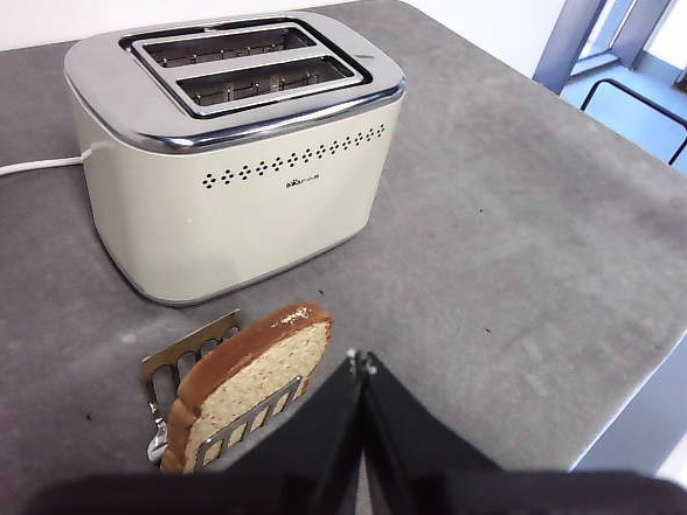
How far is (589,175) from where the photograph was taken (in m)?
0.747

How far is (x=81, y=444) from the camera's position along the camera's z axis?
37.4cm

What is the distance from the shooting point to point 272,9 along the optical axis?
36.90 inches

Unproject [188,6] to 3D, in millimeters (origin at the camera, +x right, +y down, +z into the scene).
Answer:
(-237, -386, 832)

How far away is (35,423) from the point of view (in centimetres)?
37.8

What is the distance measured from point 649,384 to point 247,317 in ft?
1.268

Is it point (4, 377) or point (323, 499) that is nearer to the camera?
point (323, 499)

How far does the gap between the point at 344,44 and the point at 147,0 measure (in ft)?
1.506

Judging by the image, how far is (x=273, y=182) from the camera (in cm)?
40.4

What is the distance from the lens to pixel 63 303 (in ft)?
1.474

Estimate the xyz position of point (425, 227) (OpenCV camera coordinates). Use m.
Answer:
(0.094, -0.035, 0.604)

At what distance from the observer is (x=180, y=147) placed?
34.1 centimetres

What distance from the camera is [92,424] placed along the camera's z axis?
38.4cm

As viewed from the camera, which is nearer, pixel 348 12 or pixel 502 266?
pixel 502 266

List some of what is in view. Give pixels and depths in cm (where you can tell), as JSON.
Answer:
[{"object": "bread", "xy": [254, 374], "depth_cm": 29.3}, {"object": "rack", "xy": [191, 362]}, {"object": "toaster", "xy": [230, 158], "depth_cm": 36.3}]

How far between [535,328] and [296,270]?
246 mm

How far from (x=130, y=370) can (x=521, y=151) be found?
59.5 cm

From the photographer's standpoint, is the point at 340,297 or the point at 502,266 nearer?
the point at 340,297
